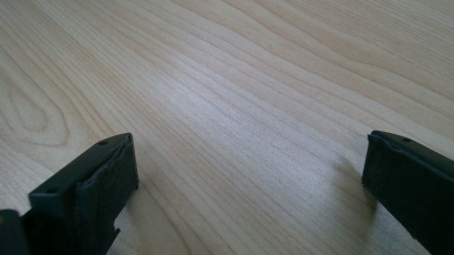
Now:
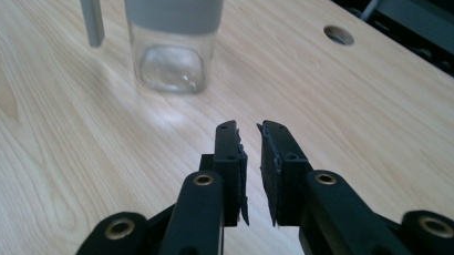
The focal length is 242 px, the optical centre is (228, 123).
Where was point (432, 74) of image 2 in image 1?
out of view
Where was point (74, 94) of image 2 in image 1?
out of view
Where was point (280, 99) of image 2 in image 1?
out of view
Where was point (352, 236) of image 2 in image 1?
on the gripper
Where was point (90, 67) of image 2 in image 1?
out of view
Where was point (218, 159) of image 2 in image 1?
on the gripper
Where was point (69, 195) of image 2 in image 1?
[33, 91]
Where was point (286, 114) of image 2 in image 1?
out of view
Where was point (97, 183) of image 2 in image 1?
[71, 72]
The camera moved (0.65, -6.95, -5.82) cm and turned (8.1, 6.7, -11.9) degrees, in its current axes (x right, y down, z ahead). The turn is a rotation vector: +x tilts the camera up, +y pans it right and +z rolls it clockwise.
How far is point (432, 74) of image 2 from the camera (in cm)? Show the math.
Match in image 1: out of view, so can't triangulate
Depth by eye ≈ 35.7 cm
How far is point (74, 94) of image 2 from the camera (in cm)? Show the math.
Match in image 1: out of view, so can't triangulate
Depth by eye ≈ 21.0 cm
